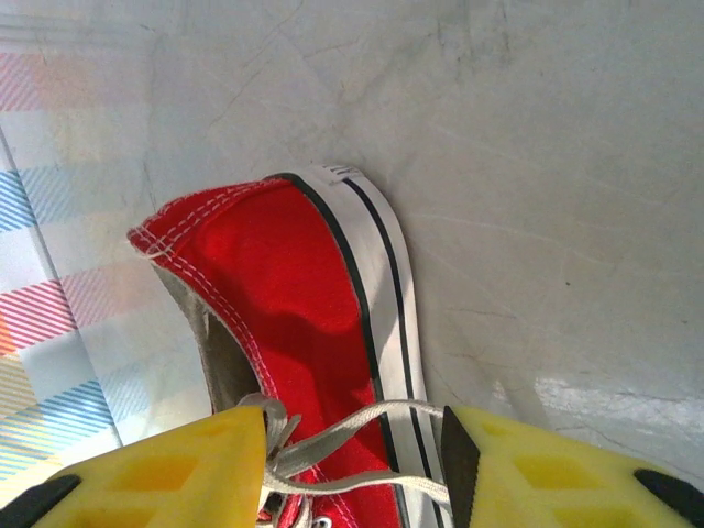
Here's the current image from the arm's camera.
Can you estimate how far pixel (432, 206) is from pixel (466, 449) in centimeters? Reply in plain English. Just about 8 cm.
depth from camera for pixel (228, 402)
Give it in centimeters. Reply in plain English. 15 cm, roughly.
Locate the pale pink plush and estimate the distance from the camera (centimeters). I don't see any pale pink plush in this image.
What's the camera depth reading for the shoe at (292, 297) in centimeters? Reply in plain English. It's 13 cm away.
